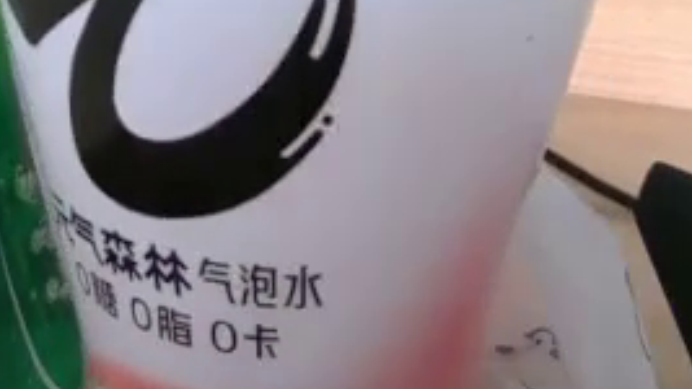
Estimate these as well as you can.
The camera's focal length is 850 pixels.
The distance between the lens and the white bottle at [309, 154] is 2.9 inches.
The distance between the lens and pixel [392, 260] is 3.3 inches.
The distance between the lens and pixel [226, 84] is 2.8 inches.
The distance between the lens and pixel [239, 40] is 2.7 inches.
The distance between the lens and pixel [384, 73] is 2.8 inches.
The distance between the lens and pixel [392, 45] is 2.8 inches.
